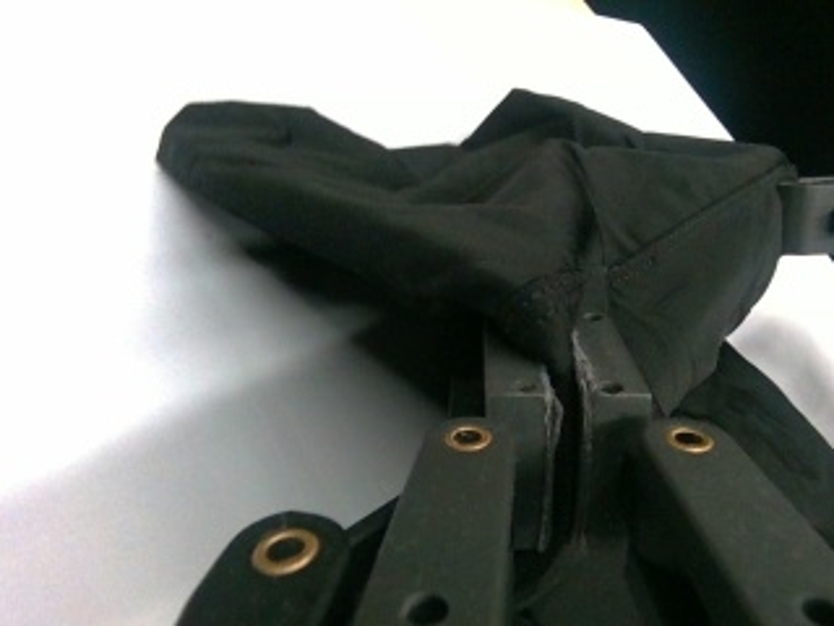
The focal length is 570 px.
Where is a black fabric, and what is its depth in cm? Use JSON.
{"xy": [572, 202], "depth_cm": 14.1}
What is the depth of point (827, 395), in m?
0.283
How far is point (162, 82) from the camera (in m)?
0.161
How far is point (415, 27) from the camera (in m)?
0.255
